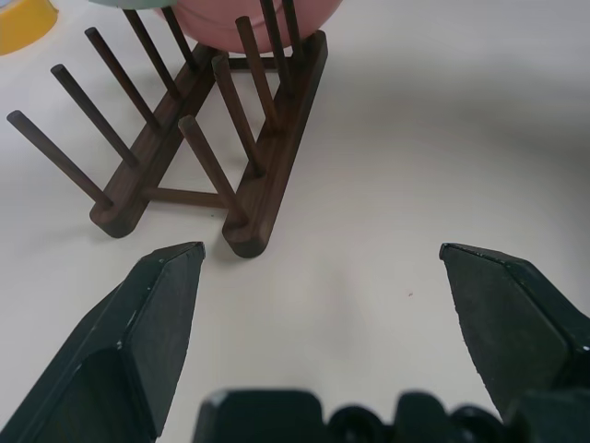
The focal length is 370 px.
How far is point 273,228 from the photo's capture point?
207 millimetres

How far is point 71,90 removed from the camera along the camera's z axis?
0.19 metres

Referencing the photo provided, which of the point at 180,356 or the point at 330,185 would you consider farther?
the point at 330,185

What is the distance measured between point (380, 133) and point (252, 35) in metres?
0.10

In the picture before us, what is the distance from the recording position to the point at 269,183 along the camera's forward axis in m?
0.21

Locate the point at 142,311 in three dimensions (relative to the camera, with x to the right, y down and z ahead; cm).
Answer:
(-2.8, 1.6, 6.5)

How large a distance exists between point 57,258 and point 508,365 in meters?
0.24

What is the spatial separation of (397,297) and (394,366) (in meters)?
0.03

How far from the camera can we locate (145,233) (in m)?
0.22

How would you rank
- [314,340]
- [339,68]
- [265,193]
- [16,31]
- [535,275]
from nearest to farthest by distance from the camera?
1. [535,275]
2. [314,340]
3. [265,193]
4. [339,68]
5. [16,31]

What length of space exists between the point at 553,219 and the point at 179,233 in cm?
20.1

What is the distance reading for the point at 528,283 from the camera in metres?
0.07

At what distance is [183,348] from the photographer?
84mm

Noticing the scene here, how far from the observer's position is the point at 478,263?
0.283 ft

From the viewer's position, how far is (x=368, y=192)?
0.687 feet

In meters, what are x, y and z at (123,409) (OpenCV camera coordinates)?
(-0.030, 0.032, 0.062)

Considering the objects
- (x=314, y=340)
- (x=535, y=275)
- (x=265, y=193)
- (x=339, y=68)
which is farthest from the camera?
(x=339, y=68)

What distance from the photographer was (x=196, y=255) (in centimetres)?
10.1

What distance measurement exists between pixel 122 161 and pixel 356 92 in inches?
6.52

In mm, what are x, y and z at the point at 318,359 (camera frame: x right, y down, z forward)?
(10, 60, 162)

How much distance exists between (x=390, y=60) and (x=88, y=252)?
0.24 metres

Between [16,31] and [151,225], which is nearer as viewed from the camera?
[151,225]

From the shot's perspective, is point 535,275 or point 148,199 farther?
point 148,199
